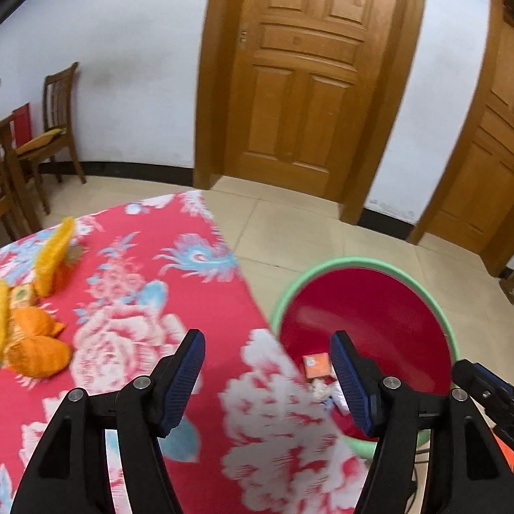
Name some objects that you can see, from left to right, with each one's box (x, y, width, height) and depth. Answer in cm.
1. red plastic basin: [274, 266, 179, 173]; 35.6 cm
2. orange small box: [303, 353, 28, 28]; 41.9 cm

